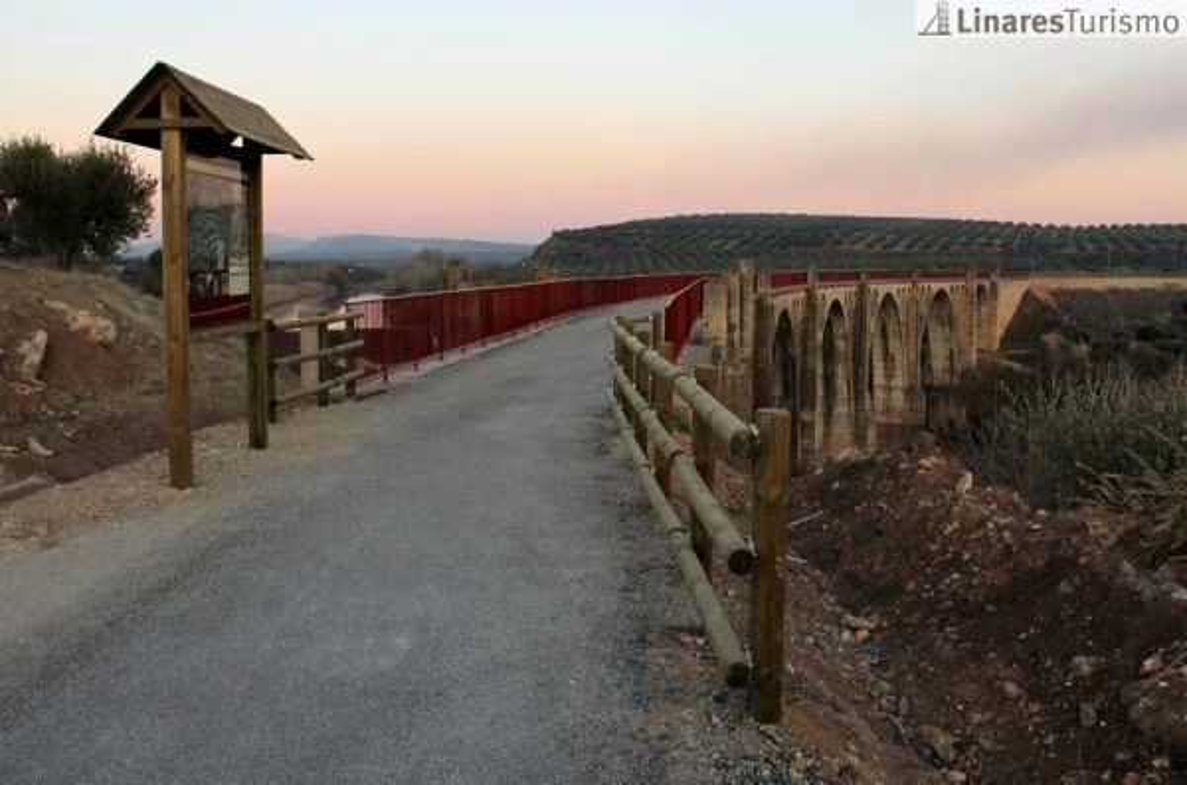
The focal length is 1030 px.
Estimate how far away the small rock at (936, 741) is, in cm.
526.6
